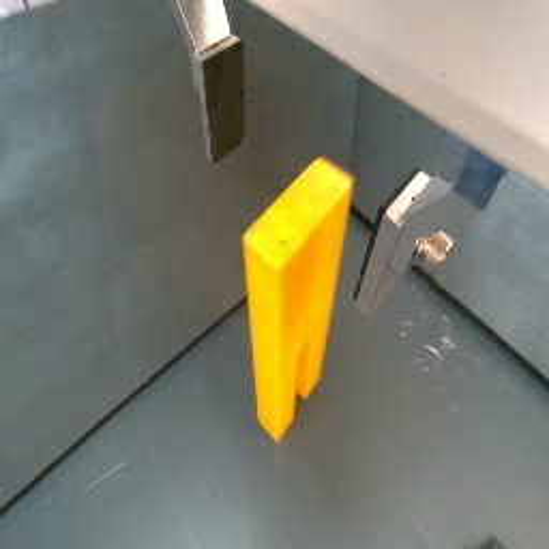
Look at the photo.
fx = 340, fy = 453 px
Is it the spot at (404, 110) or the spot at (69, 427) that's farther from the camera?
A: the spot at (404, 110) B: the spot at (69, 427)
A: the spot at (404, 110)
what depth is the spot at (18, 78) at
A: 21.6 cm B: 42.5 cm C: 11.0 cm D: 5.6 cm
A: 21.6 cm
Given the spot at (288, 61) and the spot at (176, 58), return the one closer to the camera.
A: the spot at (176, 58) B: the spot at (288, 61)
A: the spot at (176, 58)
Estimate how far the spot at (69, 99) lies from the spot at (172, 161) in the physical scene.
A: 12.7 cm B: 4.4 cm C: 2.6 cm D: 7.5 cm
D: 7.5 cm
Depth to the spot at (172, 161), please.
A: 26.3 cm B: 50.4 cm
A: 26.3 cm
